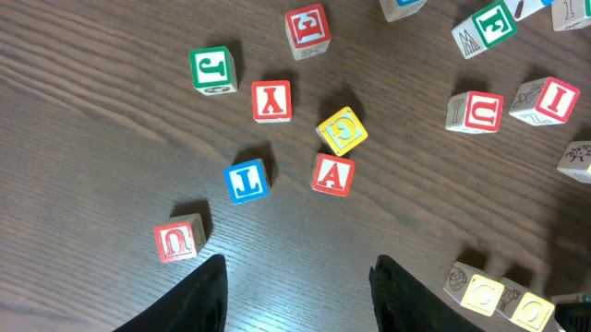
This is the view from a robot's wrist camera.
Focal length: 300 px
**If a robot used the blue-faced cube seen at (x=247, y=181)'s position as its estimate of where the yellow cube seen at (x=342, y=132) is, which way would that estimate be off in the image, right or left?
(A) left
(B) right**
(A)

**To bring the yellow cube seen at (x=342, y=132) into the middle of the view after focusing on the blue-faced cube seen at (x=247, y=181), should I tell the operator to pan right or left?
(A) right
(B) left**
(A)

